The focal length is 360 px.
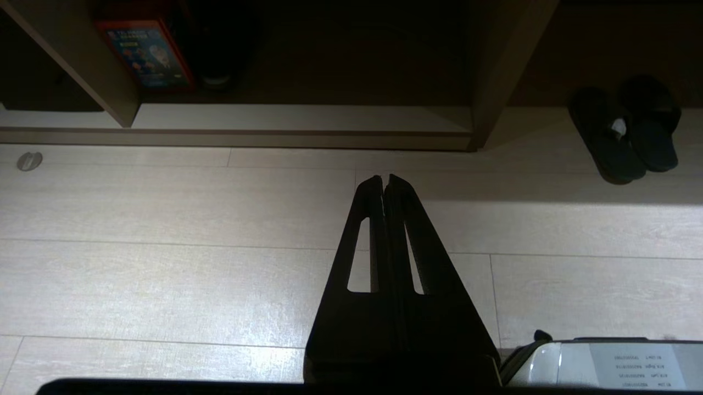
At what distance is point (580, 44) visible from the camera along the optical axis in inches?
37.90

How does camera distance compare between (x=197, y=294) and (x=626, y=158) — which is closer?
(x=197, y=294)

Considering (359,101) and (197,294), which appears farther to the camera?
(359,101)

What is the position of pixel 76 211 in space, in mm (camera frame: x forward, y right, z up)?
(813, -634, -25)

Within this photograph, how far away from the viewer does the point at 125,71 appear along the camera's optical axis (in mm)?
787

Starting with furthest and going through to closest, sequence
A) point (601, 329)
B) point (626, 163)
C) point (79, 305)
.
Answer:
point (626, 163)
point (79, 305)
point (601, 329)

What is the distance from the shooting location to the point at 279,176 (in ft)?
2.74

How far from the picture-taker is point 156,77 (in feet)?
2.66

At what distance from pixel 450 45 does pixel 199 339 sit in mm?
864

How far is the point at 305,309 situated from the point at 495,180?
1.648 ft

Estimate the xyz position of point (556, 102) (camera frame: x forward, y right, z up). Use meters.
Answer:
(0.890, 0.509, 0.245)

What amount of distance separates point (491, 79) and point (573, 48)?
18.89 inches

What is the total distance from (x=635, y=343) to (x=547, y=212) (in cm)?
38.0

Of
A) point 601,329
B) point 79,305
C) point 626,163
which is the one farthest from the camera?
point 626,163

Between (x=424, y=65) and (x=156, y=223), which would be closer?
(x=156, y=223)

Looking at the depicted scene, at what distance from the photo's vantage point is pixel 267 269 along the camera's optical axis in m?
0.74

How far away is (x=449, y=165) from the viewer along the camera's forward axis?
32.68 inches

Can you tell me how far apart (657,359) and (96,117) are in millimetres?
1114

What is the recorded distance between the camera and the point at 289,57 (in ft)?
2.89

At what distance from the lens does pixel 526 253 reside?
738mm

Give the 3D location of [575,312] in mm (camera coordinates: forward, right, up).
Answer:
(685, 430, -217)

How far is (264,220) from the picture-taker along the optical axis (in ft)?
2.59

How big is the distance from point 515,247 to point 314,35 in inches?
27.37
